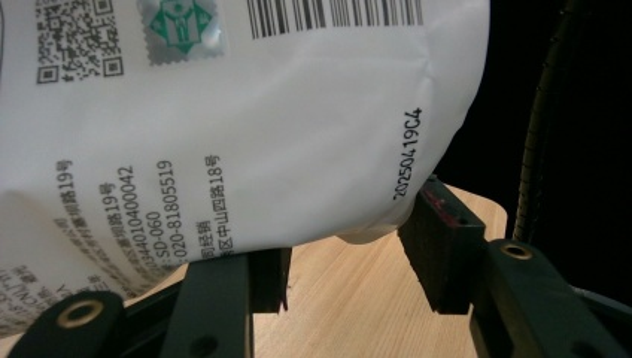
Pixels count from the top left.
**So how far away from us is the spot at pixel column 528, row 206 in this picture? No need to be exact. Don't use digits.**
twenty-two centimetres

**what is distance of the spot at pixel column 359, row 273 to the camera
No need to be exact. Don't use digits.**
twenty-five centimetres

**Is the spot at pixel column 276, row 166 nearer to the camera than the spot at pixel column 331, row 270, or the other way round?**
the spot at pixel column 276, row 166

**Depth to the spot at pixel column 139, row 233, please. No need to be exact. Don't use digits.**
seven centimetres

**How far off is the spot at pixel column 155, row 217 from whoever took this picture? No need to be exact. Don't use digits.**
six centimetres

